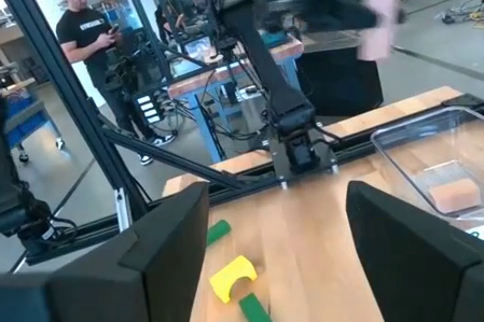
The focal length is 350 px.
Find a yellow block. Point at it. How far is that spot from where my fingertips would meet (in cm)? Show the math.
Where the fingertips would meet: at (284, 194), depth ≈ 10.9 cm
Yellow block: at (238, 270), depth ≈ 49.8 cm
Forward = object depth − fingertip depth = 49.8 − 10.9 = 38.9 cm
Right of the fingertips ≈ -2.8 cm
Down from the fingertips ≈ 17.7 cm
Straight-line distance = √(forward² + right² + down²) = √(38.9² + (-2.8)² + 17.7²) = 42.8 cm
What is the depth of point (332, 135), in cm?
74.5
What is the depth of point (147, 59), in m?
2.188
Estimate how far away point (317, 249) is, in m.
0.520
